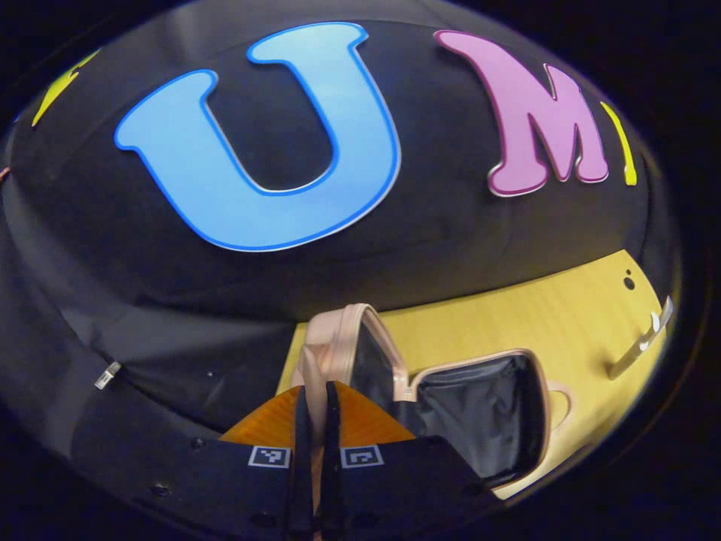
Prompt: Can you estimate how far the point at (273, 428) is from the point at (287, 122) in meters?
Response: 0.299 meters.

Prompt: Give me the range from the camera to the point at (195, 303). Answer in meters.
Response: 0.439 meters.

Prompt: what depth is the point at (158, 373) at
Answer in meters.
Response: 0.396 meters.

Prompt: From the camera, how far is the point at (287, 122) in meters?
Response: 0.215 meters.

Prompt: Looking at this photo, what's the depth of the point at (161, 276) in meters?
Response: 0.357 meters.

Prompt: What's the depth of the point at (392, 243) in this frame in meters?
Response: 0.389 meters.

